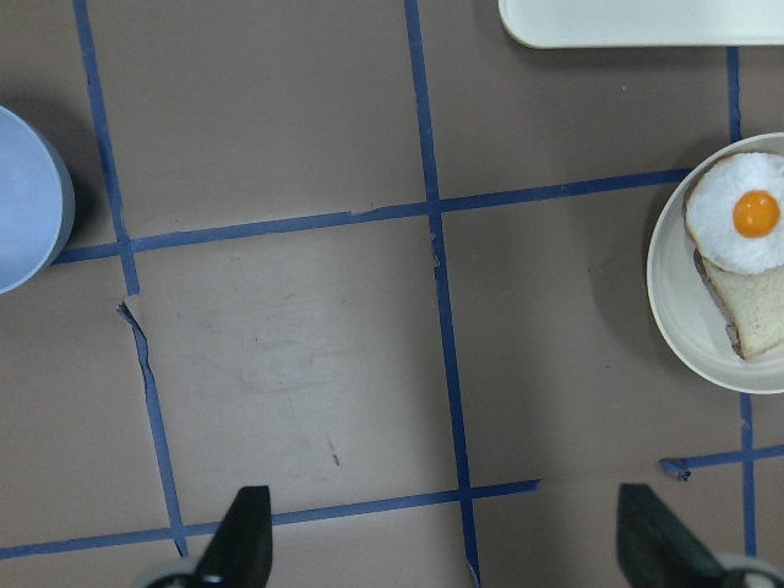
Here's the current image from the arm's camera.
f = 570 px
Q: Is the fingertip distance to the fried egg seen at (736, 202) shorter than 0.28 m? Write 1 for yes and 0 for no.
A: 0
